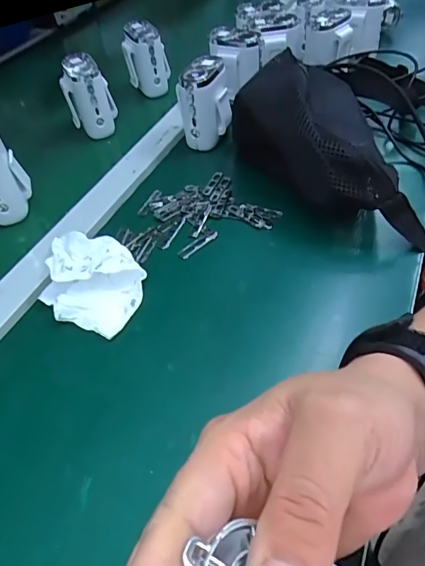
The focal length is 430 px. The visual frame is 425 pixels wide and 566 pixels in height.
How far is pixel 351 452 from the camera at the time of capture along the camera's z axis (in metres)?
0.125

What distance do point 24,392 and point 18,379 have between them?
1.1 centimetres

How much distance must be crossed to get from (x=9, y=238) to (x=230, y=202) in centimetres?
24.1

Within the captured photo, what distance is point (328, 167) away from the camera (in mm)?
364

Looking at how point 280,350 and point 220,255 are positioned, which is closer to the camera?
point 280,350

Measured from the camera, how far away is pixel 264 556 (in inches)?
4.48

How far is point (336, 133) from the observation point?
385 millimetres

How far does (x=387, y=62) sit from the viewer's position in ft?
1.755

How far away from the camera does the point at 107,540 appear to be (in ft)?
0.804

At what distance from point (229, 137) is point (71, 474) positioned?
402 millimetres

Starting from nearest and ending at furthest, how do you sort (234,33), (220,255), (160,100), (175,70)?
(220,255)
(234,33)
(160,100)
(175,70)

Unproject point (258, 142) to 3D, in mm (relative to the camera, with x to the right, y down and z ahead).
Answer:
(46, -140, 426)

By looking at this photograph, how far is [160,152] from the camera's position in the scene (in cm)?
49.9

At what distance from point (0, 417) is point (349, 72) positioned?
1.650 feet

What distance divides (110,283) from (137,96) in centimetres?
39.5

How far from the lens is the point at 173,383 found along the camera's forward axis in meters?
0.307

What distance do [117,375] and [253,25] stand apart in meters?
0.479

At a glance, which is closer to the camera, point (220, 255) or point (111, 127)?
point (220, 255)

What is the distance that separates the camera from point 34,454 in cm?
28.4

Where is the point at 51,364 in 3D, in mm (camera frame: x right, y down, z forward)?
(-122, 62, 325)

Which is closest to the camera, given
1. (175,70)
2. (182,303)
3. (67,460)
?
(67,460)

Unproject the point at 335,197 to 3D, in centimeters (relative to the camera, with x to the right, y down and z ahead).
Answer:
(10.6, -7.4, 36.9)

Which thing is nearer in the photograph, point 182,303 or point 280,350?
point 280,350
